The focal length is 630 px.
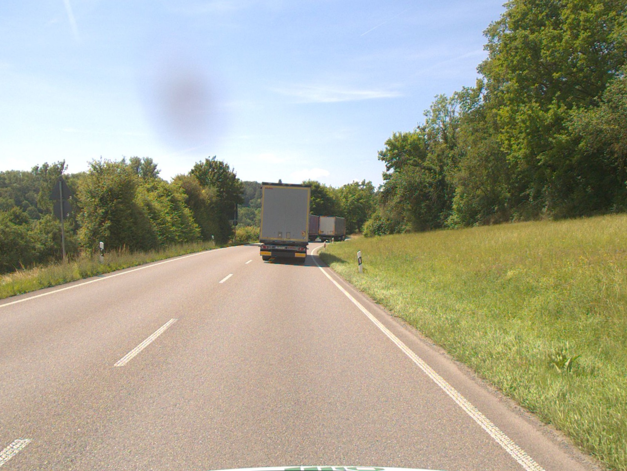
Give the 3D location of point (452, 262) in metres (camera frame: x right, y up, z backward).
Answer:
(5.19, -0.96, -23.77)

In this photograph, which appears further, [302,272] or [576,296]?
[302,272]

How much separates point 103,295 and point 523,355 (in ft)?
34.2

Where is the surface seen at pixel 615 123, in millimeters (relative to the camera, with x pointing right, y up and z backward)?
(16719, 5876, -35350)

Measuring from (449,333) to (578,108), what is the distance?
35.3 meters

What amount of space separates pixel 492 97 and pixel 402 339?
4741 centimetres

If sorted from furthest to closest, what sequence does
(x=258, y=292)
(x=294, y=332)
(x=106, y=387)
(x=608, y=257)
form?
1. (x=258, y=292)
2. (x=608, y=257)
3. (x=294, y=332)
4. (x=106, y=387)

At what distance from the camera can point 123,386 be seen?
6298 millimetres

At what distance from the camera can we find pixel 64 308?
12244mm

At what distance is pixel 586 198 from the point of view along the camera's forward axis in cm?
4390

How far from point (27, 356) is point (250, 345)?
9.18 feet

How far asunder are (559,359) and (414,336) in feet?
11.3

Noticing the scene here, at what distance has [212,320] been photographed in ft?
36.5

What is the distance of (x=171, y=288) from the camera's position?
16.8 metres

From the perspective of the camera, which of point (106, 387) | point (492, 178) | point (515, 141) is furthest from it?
point (492, 178)

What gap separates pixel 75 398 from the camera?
5.76m

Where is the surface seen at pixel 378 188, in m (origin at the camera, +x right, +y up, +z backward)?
(7.65, 5.19, -74.37)

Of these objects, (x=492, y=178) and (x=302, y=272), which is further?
(x=492, y=178)

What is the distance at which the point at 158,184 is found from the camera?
155 feet

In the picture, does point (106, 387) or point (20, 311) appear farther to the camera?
point (20, 311)

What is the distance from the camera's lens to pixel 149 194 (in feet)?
142

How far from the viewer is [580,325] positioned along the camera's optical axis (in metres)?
10.2

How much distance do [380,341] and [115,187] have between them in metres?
26.7
